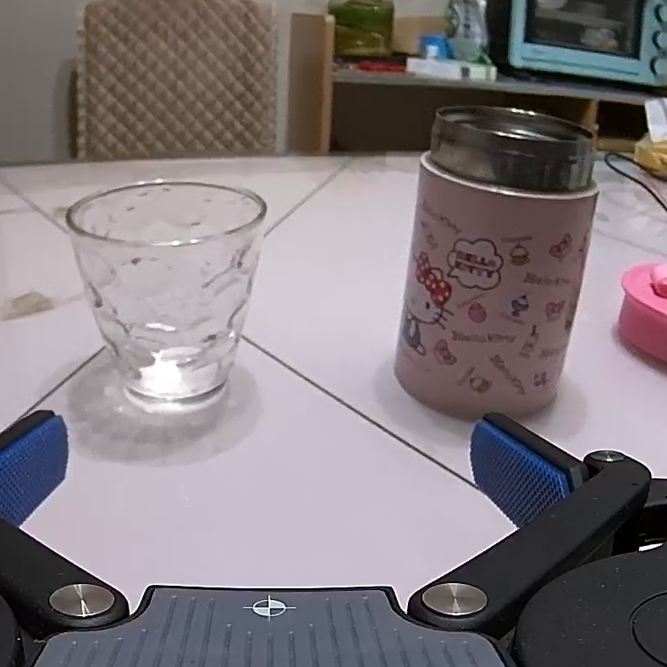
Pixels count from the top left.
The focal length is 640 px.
<question>If the cup were nudged slightly rightward in the image, would it get farther sideways from the pink Hello Kitty bottle at pixel 508,191?
A. no B. yes</question>
<answer>A</answer>
<question>Which half of the photo should I crop off to remove the cup, right or left?
A. left B. right</question>
<answer>A</answer>
